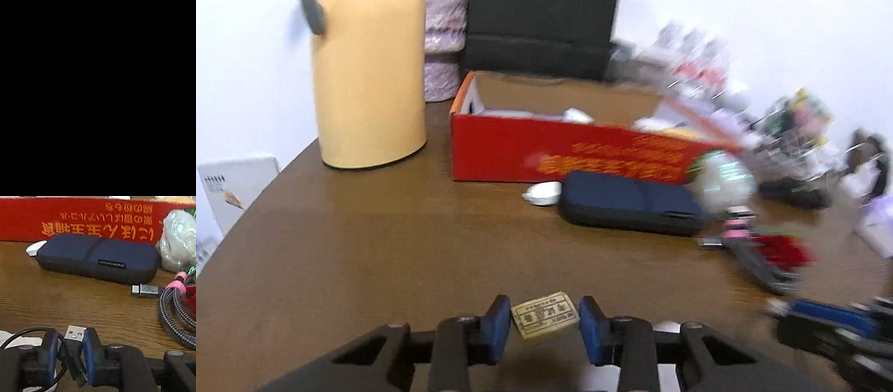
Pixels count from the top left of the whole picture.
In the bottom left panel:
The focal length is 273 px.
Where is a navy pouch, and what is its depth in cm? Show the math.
Pixel: (98, 257)
Edge pixels: (38, 251), (159, 266)
Size in the image = sqrt((159 - 38)^2 + (266 - 251)^2) = 122 px
True size: about 14.3 cm
Depth = focal length * true size / size in the image = 273 * 14.3 / 122 = 32.0 cm
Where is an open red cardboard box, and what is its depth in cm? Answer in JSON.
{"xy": [102, 222], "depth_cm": 34.8}
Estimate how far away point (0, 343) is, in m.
0.21
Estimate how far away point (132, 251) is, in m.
0.30
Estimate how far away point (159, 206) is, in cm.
31.2
